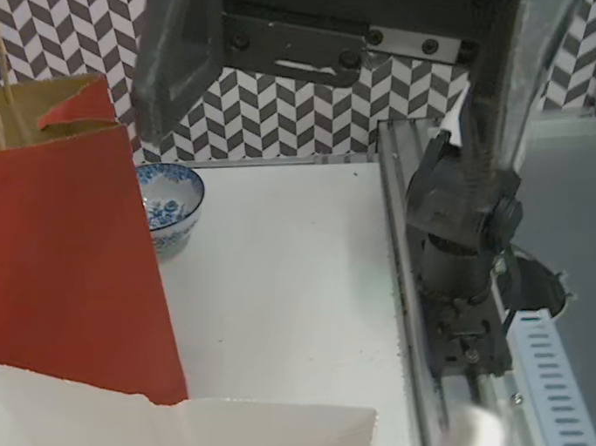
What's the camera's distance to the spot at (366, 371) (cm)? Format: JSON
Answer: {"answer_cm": 51.7}
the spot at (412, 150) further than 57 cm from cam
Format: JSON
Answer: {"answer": true}
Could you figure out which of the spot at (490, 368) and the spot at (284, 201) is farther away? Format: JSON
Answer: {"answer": "spot at (284, 201)"}
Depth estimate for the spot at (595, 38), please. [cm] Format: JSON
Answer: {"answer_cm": 77.3}
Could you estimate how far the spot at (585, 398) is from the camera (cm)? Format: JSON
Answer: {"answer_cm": 49.6}
